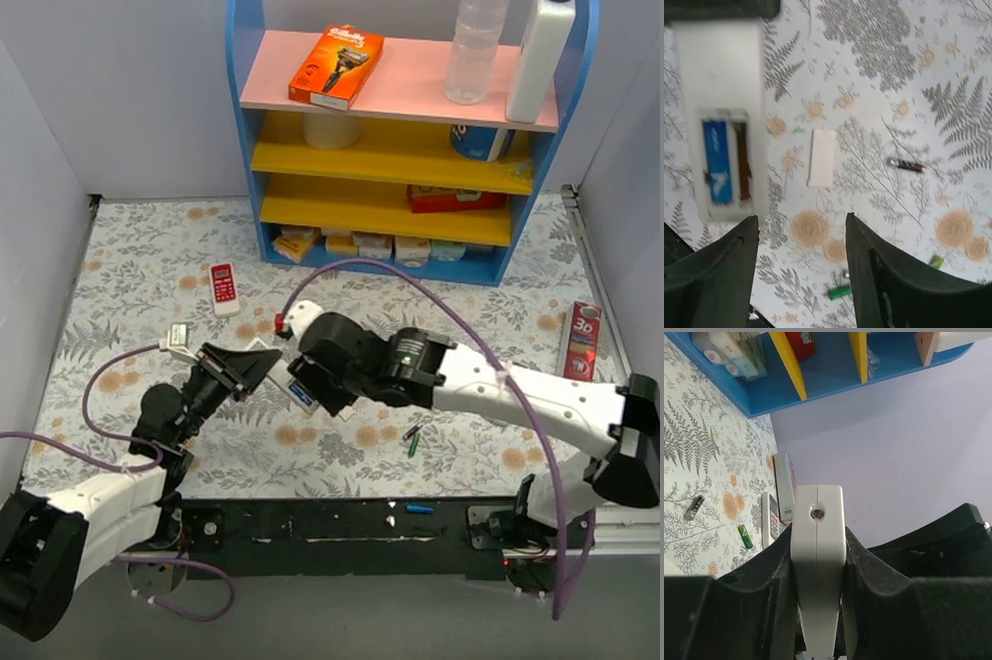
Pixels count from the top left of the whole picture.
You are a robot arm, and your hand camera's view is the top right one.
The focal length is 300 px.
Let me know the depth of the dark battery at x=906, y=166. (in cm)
Roughly 31.8 centimetres
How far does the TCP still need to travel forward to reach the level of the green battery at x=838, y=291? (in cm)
Roughly 4.4 centimetres
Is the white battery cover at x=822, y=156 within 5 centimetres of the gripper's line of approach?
No
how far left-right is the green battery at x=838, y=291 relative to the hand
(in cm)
4.0 centimetres to the right
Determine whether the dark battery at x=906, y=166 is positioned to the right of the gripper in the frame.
Yes
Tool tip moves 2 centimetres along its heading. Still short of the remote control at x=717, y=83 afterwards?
Yes
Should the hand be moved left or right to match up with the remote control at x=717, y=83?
Left
